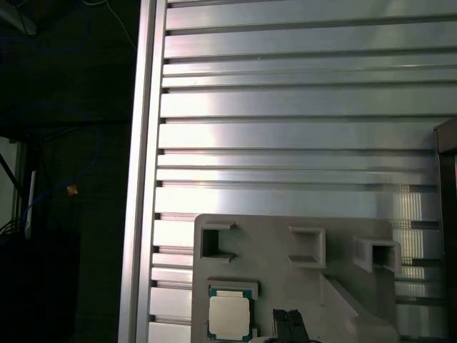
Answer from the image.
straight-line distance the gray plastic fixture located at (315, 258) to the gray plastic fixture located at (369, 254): 0.052 m
